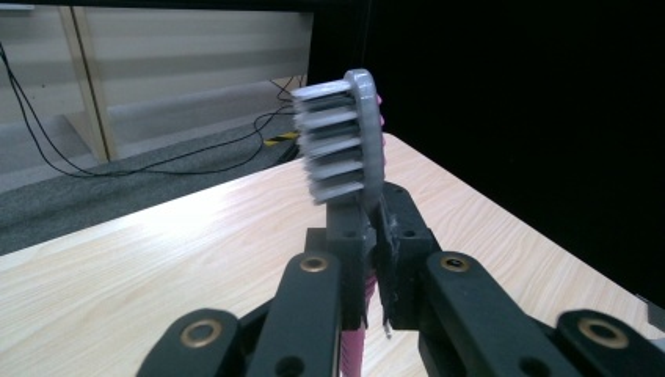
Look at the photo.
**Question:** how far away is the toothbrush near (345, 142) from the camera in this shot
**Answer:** ~8.5cm

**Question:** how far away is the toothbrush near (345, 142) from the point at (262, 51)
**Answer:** ~171.3cm

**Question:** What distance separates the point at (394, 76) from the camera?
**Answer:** ~135.6cm

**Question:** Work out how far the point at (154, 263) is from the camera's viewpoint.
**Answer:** ~36.2cm

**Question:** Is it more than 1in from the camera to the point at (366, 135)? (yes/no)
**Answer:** yes

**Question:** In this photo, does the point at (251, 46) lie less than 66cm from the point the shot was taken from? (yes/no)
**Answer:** no

